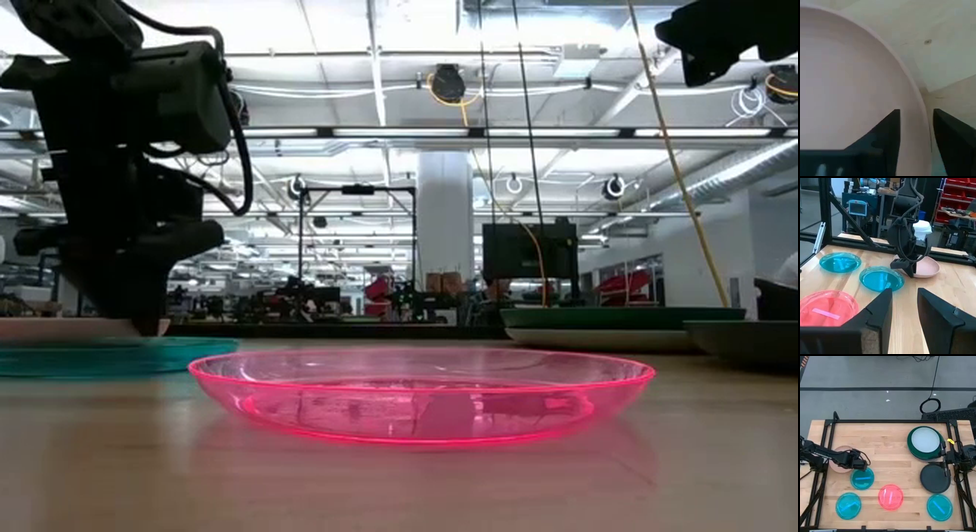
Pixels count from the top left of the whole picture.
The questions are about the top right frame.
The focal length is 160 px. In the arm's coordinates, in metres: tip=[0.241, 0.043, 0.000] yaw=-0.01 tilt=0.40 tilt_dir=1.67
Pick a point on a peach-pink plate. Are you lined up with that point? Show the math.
Peach-pink plate: pixel (816, 88)
Where the gripper would land: (915, 116)
Offset right in the picture ~ -0.083 m
Offset up in the picture ~ 0.022 m
Picture right, in the arm's axes = (cos(yaw), sin(yaw)) = (cos(-0.01), sin(-0.01)) = (1.000, -0.010)
Picture up, in the arm's axes = (-sin(yaw), cos(yaw)) = (0.010, 1.000)
Move = offset right * picture right + offset up * picture up = -0.083 * (1.000, -0.010) + 0.022 * (0.010, 1.000) = (-0.083, 0.023) m
Goal = tip + move = (0.241, 0.043) + (-0.083, 0.023) = (0.158, 0.066) m
Distance to move = sqrt((-0.083)**2 + 0.023**2) = 0.086 m
Lined up (within 0.02 m)? 0.086 >= 0.02, so no
